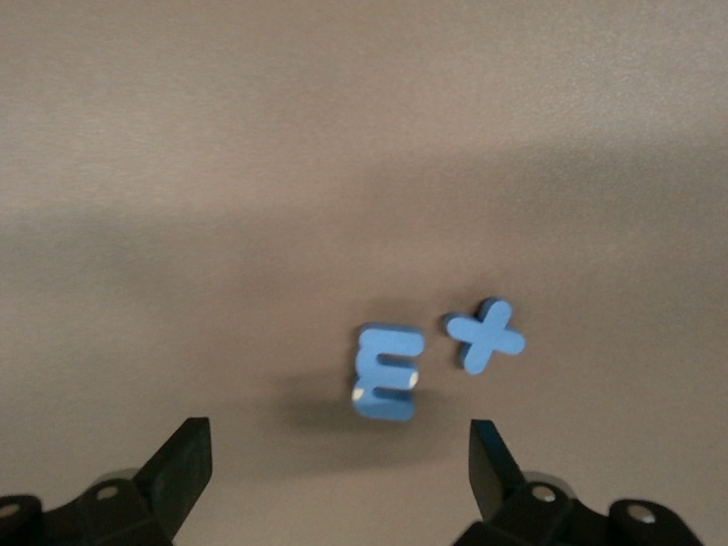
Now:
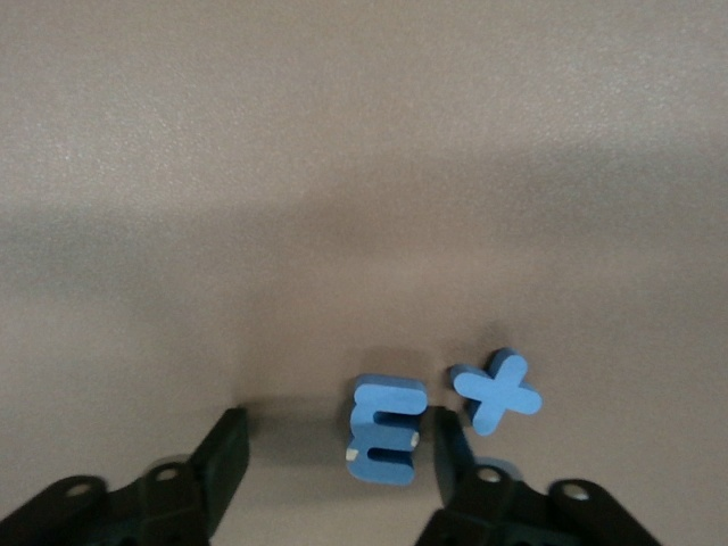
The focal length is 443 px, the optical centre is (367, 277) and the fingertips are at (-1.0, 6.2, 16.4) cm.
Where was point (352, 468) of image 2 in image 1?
[357, 405]
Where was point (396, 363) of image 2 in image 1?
[396, 312]
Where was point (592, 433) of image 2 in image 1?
[570, 372]
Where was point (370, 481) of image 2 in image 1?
[374, 418]
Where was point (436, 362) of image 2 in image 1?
[431, 310]
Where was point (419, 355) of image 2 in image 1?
[416, 304]
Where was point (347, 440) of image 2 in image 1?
[354, 381]
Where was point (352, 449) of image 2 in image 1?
[358, 389]
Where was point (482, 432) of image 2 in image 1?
[473, 372]
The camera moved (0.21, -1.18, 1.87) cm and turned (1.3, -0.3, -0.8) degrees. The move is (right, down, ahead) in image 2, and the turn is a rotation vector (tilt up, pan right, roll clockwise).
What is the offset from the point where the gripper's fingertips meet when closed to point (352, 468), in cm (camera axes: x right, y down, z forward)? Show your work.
In image 1: (357, 405)
Lens distortion: small
Corrected for the turn = (357, 405) rotated by (-1.3, 0.3, 0.8) degrees = (357, 416)
Shift in y = 416 - 468 = -52 px
Pixels from centre = 416 - 277 = 139 px
Depth = (focal length × move down - pixels from centre × move ahead) / shift = (443 × (-1.18) - 139 × 1.87) / (-52) = (-522.74 - 259.93) / (-52) = -782.67 / (-52) = 15.1 cm
Right of the camera = (x - centre x) × depth / focal length = (352 - 367) × 15.1 / 443 = -0.5 cm
Down from the camera = (y - centre y) × depth / focal length = (468 - 277) × 15.1 / 443 = 6.5 cm
Offset = (right, down, depth) - fingertips = (-0.5, 6.5, 15.1) - (-1.0, 6.2, 16.4) = (0.5, 0.3, -1.3) cm
Between the fingers? yes
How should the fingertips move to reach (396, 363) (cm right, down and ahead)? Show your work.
In image 1: (396, 312)
Lens distortion: small
Corrected for the turn = (396, 312) rotated by (-1.3, 0.3, 0.8) degrees = (398, 323)
Shift in y = 323 - 363 = -40 px
Pixels from centre = 323 - 277 = 46 px
Depth = (focal length × move down - pixels from centre × move ahead) / shift = (443 × (-1.18) - 46 × 1.87) / (-40) = (-522.74 - 86.02) / (-40) = -608.76 / (-40) = 15.2 cm
Right of the camera = (x - centre x) × depth / focal length = (396 - 367) × 15.2 / 443 = 1.0 cm
Down from the camera = (y - centre y) × depth / focal length = (363 - 277) × 15.2 / 443 = 3.0 cm
Offset = (right, down, depth) - fingertips = (1.0, 3.0, 15.2) - (-1.0, 6.2, 16.4) = (2.0, -3.2, -1.2) cm
Between the fingers? no
